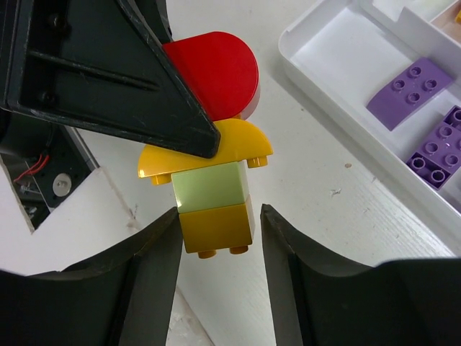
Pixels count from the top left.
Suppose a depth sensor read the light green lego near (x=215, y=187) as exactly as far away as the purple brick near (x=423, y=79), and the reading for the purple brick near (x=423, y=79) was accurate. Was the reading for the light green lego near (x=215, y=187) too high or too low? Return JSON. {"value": "too high"}
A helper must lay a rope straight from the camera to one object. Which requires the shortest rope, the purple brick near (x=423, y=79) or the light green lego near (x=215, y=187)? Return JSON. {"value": "the light green lego"}
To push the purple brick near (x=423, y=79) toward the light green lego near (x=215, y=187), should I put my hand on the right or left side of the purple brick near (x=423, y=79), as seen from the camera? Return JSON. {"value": "right"}
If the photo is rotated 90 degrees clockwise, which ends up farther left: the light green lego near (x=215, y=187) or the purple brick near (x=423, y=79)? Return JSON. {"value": "the light green lego"}
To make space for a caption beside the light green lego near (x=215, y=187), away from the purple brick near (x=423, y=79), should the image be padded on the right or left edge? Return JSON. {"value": "left"}
